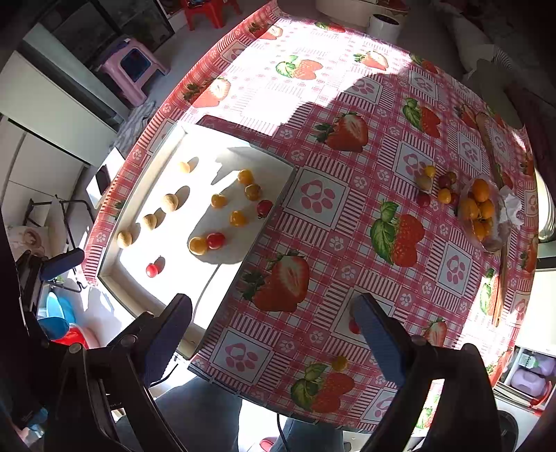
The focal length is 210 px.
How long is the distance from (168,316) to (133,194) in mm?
269

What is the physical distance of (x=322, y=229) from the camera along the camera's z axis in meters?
0.271

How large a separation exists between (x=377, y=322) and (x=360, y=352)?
209 mm

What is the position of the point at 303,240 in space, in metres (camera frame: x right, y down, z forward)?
(0.039, 0.004, 0.271)

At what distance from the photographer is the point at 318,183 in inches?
10.91

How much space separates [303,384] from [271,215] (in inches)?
9.28

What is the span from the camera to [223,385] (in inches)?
9.89

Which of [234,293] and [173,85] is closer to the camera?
[234,293]

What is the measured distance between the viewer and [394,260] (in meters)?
0.255

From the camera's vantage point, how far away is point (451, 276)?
240mm

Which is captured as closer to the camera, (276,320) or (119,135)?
(276,320)

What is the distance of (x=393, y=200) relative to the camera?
265mm

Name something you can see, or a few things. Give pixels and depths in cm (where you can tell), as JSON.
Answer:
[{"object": "white pot", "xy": [386, 24]}, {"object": "cable", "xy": [205, 288]}, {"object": "yellow fruit", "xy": [340, 363], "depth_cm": 23.2}, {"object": "white tray", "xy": [111, 264], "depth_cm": 28.3}, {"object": "pink stool", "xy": [133, 66]}]

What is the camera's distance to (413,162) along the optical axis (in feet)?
0.880

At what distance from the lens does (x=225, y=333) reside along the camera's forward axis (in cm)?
26.5

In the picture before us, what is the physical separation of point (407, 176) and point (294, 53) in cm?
33.1

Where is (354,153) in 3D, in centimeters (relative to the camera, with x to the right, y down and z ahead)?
(11.9, -12.3, 27.9)
